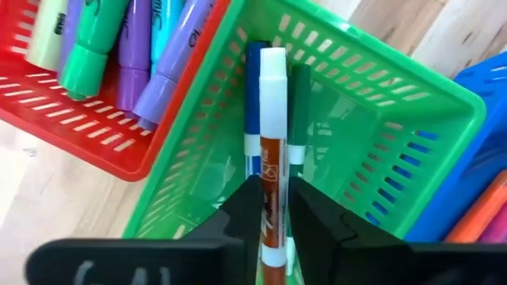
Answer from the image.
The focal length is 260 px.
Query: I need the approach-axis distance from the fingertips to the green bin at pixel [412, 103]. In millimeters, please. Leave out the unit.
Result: 28
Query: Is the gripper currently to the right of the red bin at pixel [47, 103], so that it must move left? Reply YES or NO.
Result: YES
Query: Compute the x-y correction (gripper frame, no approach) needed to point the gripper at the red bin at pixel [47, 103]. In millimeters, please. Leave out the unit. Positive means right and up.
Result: [-113, +32]
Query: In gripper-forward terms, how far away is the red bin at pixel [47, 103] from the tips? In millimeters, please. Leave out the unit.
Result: 28
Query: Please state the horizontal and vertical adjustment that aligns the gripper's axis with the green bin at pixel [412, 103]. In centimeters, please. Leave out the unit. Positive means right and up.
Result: [+6.6, +3.2]
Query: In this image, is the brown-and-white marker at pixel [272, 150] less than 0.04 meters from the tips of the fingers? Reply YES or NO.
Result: YES
